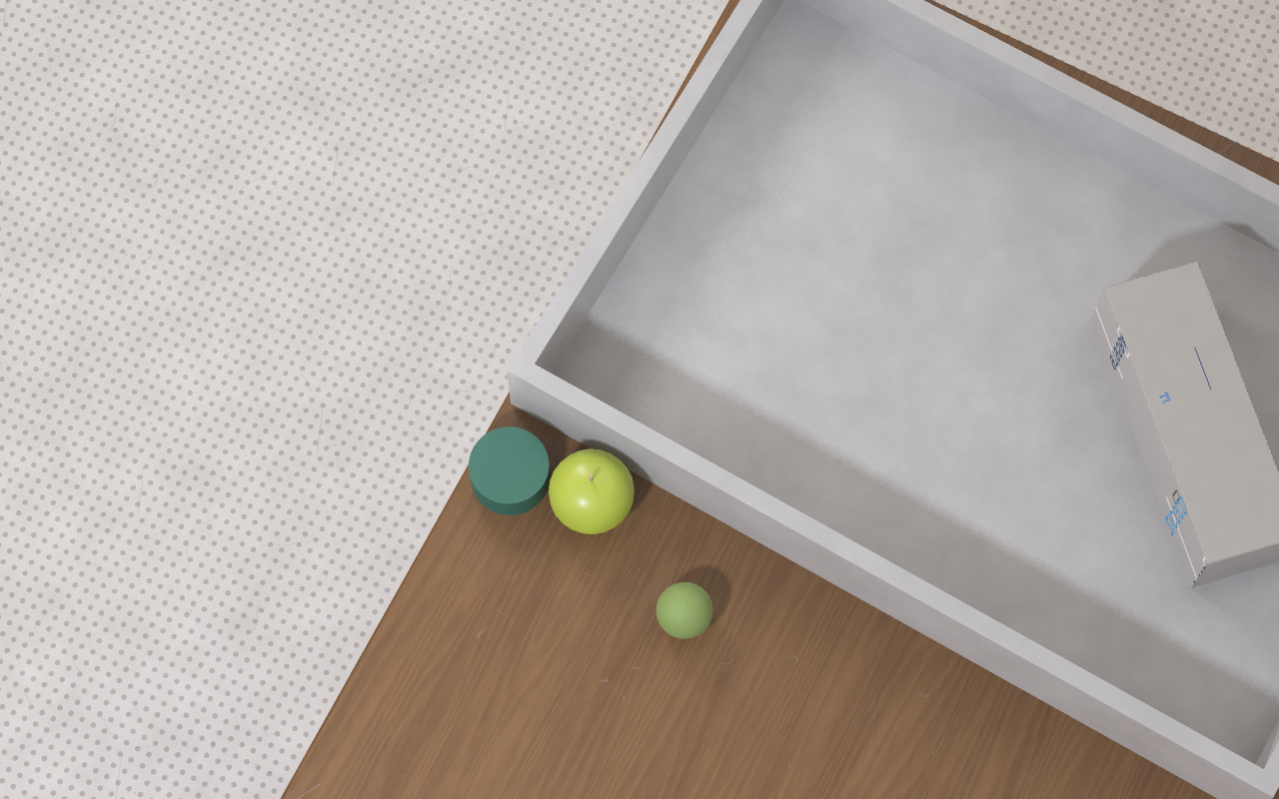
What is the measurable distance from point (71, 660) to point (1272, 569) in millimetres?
1194

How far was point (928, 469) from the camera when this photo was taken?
213.8cm

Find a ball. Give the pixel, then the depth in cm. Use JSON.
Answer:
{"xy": [684, 610], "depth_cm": 206.6}

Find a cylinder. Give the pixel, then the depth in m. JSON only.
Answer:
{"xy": [509, 470], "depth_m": 2.107}

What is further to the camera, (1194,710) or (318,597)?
(318,597)

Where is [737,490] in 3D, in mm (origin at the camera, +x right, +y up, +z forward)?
(68, -63, 2057)

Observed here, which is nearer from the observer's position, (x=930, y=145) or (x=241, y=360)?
(x=930, y=145)

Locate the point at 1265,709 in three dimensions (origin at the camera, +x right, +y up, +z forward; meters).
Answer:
(0.440, -0.218, 2.084)

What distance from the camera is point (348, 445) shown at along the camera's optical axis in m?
2.848

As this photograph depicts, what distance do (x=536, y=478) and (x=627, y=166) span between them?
886mm

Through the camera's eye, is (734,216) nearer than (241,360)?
Yes

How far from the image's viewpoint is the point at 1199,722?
2081mm

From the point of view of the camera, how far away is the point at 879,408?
7.059 feet

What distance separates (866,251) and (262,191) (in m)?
0.921

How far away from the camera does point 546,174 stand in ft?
9.637

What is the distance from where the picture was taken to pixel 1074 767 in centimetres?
207.4

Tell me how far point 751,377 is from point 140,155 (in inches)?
39.27

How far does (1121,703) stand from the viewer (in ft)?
6.600

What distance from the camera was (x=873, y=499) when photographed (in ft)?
6.989
